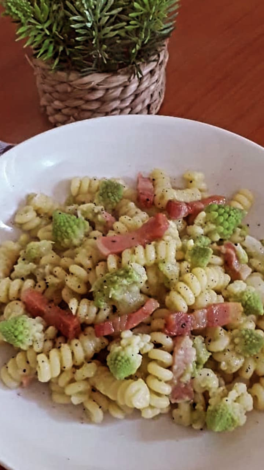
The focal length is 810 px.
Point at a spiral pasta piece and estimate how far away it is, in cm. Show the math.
Pixel: (69, 355)
Opposite edges: (37, 372), (102, 337)
Size in pixels = √((102 - 37)² + (372 - 337)²) = 74 px
Actual size ≈ 3.8 cm
Distance = focal length × actual size / size in pixels = 810 × 3.8 / 74 = 41.6 cm
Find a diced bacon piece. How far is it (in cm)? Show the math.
Pixel: (203, 318)
Opposite edges: (165, 327), (242, 309)
Size in pixels = √((242 - 165)² + (327 - 309)²) = 79 px
Actual size ≈ 4.1 cm
Distance = focal length × actual size / size in pixels = 810 × 4.1 / 79 = 42.0 cm
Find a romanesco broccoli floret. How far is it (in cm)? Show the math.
Pixel: (120, 288)
Opposite edges: (94, 300), (146, 276)
Size in pixels = √((146 - 94)² + (300 - 276)²) = 57 px
Actual size ≈ 3.0 cm
Distance = focal length × actual size / size in pixels = 810 × 3.0 / 57 = 42.6 cm
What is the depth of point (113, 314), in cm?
42.7
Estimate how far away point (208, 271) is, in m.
0.43
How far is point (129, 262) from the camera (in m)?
0.43
